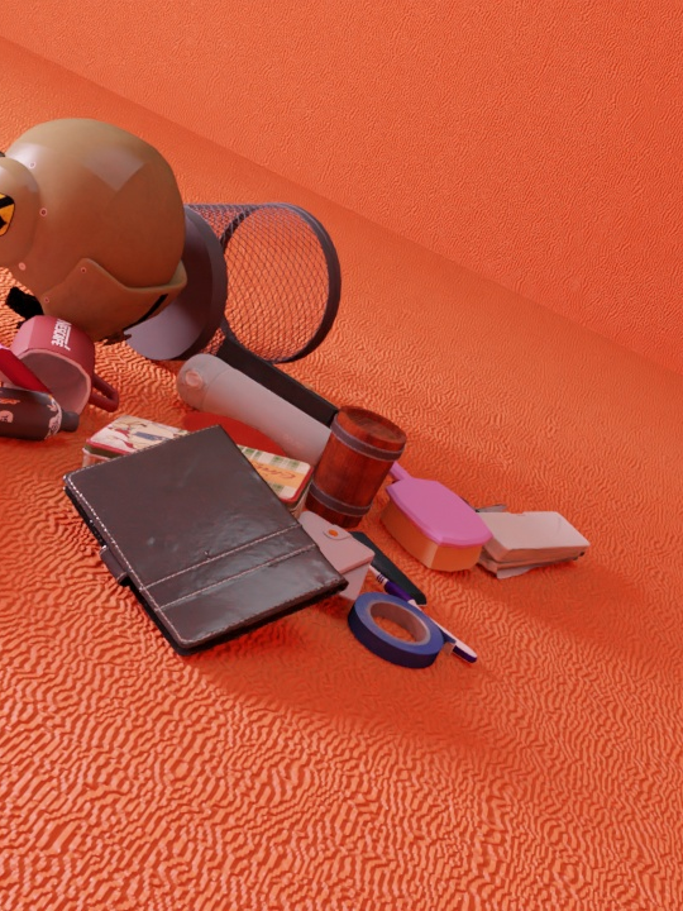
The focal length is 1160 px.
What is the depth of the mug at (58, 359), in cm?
117.6
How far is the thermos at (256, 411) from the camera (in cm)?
132.6
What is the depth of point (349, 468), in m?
1.218
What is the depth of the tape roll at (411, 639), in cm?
106.4
